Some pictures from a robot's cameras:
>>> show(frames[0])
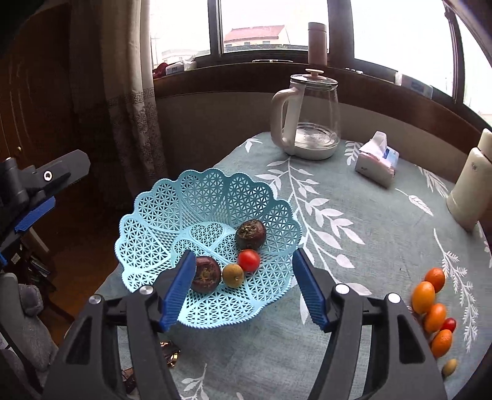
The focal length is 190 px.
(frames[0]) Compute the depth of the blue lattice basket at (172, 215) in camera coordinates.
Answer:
25.6 centimeters
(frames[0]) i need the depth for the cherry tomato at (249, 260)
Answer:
21.0 centimeters
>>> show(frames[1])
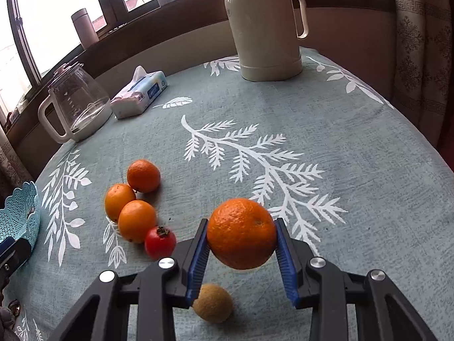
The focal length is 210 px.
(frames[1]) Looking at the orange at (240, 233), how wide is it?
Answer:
3.6 centimeters
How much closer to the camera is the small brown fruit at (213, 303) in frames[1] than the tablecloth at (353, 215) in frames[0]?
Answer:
17.0 centimeters
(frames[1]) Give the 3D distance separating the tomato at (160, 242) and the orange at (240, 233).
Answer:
8.6 centimeters
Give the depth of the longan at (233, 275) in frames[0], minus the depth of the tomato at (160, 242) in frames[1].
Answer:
5.0 centimeters
